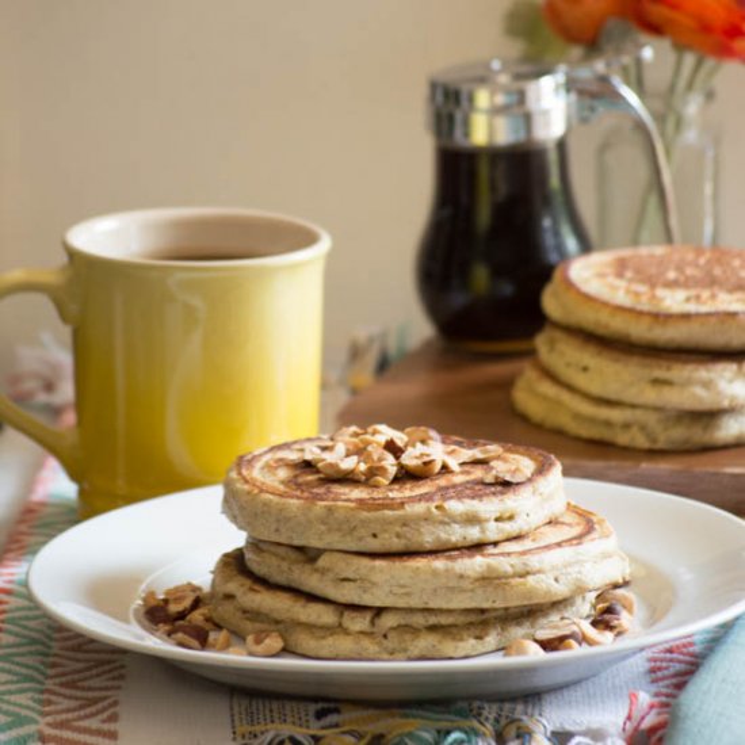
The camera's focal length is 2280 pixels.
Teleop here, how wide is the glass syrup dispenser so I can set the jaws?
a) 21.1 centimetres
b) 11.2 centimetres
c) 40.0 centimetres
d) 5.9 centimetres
b)
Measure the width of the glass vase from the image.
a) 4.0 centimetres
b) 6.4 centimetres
b)
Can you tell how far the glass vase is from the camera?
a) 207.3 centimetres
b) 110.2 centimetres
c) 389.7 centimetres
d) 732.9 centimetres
b)
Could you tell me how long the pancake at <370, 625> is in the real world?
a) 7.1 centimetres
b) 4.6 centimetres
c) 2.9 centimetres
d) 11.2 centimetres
d)
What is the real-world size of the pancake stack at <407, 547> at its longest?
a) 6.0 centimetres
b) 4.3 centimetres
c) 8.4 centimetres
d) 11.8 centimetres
d)
